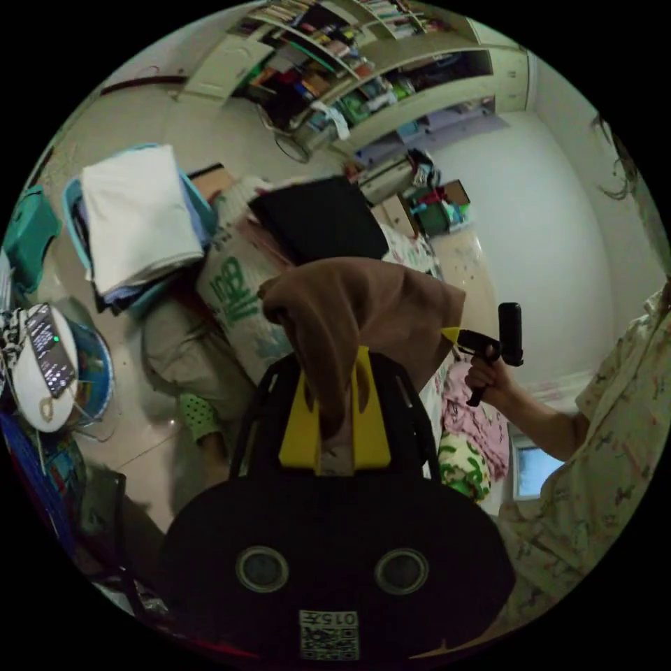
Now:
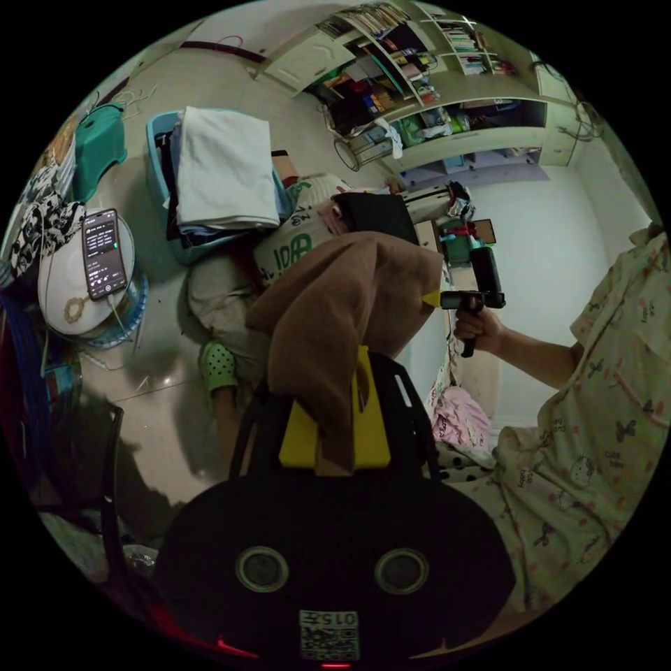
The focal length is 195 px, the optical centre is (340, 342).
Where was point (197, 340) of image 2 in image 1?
[170, 393]
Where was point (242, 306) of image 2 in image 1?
[200, 349]
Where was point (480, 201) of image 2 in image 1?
[444, 163]
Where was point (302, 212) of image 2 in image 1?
[221, 232]
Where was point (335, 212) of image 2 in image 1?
[251, 221]
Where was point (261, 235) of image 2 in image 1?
[193, 269]
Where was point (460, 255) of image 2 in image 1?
[436, 224]
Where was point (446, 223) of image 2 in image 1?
[414, 193]
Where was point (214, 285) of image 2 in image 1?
[166, 336]
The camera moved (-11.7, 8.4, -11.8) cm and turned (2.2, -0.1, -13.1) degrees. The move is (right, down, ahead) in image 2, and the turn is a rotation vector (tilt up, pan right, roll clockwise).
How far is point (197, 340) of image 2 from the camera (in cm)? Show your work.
Same point in image 1: (170, 393)
Lens distortion: too large to triangulate
Depth by eye ≈ 77.8 cm
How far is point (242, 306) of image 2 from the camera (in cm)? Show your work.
Same point in image 1: (200, 349)
Lens distortion: too large to triangulate
Depth by eye ≈ 77.4 cm
